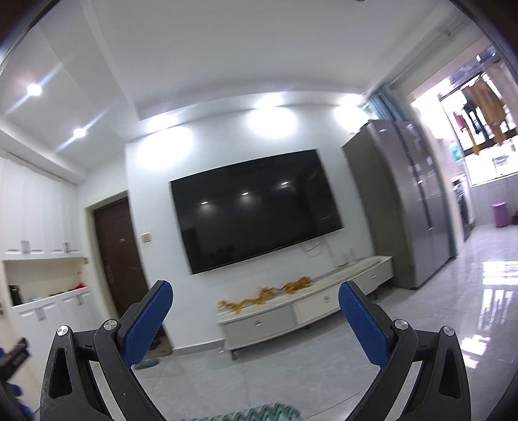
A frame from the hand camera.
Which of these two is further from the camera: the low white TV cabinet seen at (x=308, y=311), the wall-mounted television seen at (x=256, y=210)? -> The wall-mounted television
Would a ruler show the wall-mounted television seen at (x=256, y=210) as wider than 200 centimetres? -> No
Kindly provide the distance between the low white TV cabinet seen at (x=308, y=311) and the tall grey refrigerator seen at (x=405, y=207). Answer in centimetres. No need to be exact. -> ~131 centimetres
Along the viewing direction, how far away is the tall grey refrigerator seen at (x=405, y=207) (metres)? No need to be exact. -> ~1.47 metres
